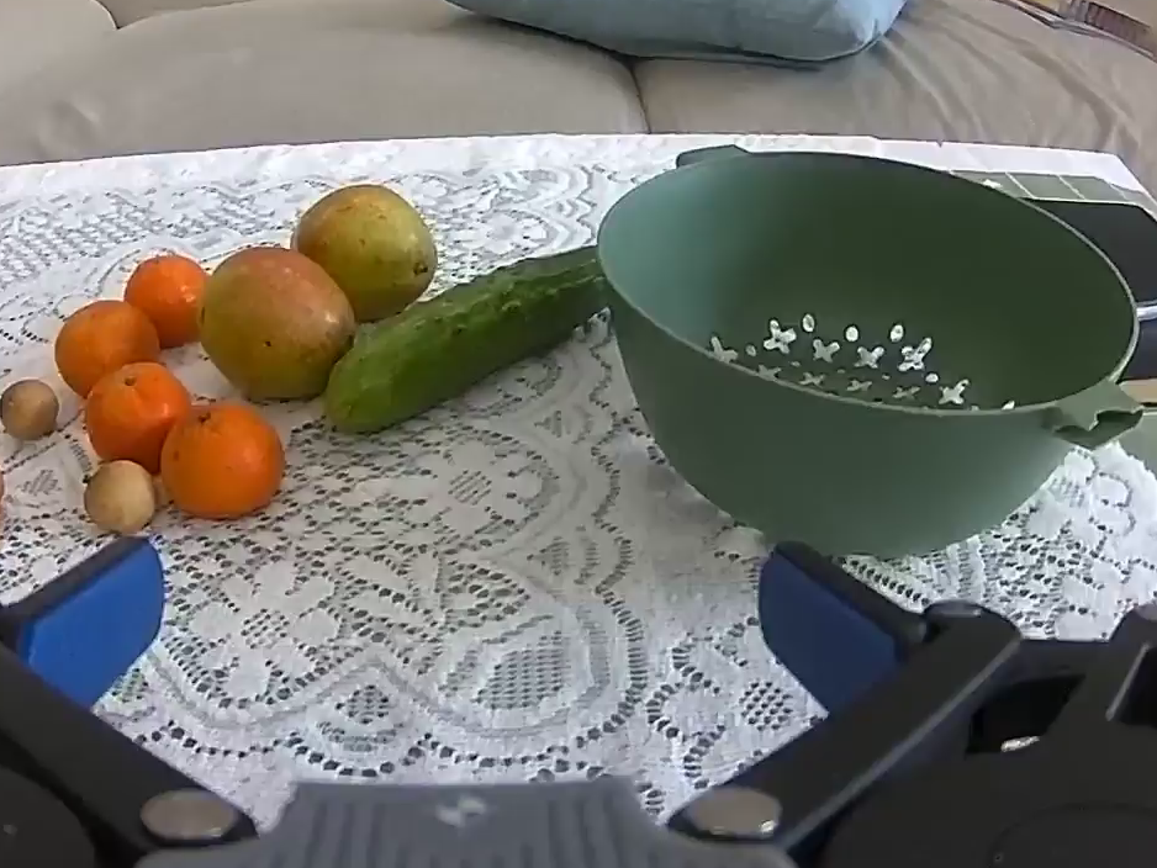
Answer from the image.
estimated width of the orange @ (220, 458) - 43 mm
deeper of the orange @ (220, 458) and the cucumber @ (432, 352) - the cucumber
